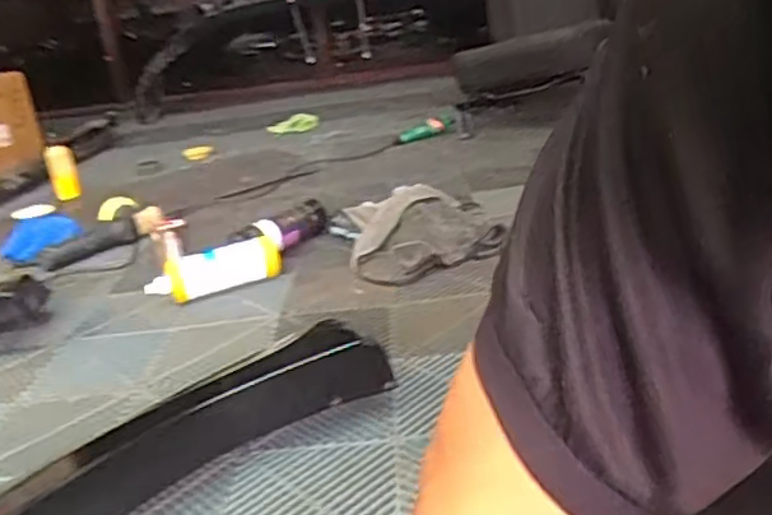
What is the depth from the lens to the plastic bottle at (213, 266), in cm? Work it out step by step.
Opposite edges: (145, 288), (281, 259)
Physical size across the view ~ 27.1 cm
Size in pixels = sqrt((281 - 145)**2 + (288 - 259)**2) = 139 px
Focal length ~ 730 px
Distance from the camera = focal length * physical size / size in pixels = 730 * 27.1 / 139 = 142.3 cm
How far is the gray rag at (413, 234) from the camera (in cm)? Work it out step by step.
Opposite edges: (354, 273), (504, 224)
Physical size across the view ~ 32.2 cm
Size in pixels = sqrt((504 - 354)**2 + (273 - 224)**2) = 158 px
Distance from the camera = focal length * physical size / size in pixels = 730 * 32.2 / 158 = 148.8 cm
